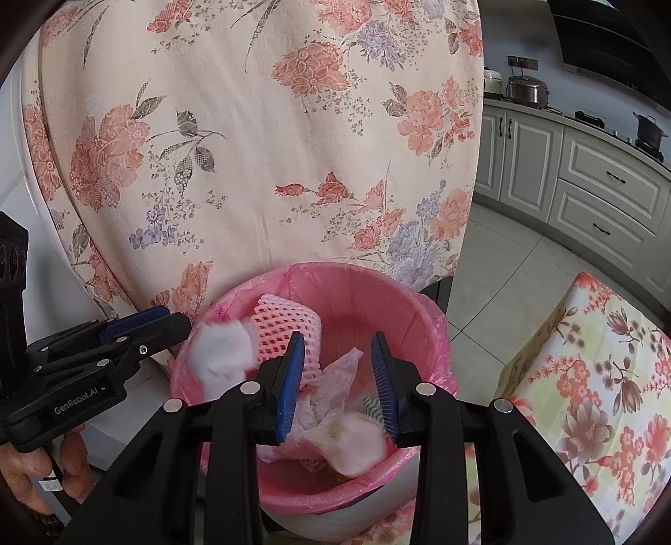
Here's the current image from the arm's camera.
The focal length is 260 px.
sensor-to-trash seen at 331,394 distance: 246 mm
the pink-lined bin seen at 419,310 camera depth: 209 mm
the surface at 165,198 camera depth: 207 mm
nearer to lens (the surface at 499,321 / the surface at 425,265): the surface at 425,265
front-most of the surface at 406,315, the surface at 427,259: the surface at 406,315
